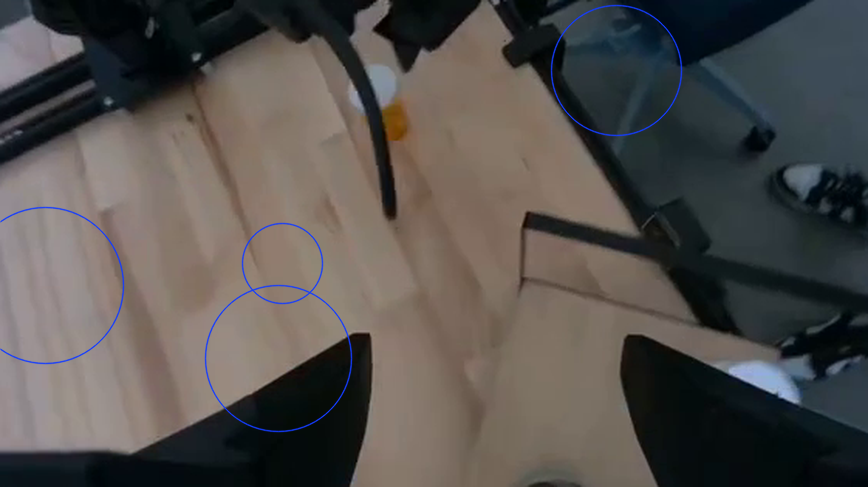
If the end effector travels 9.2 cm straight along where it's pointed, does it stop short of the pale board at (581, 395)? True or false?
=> True.
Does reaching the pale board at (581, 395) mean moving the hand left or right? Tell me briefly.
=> Going by the photo, right.
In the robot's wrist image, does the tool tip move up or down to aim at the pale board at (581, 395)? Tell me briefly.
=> Move down in the image.
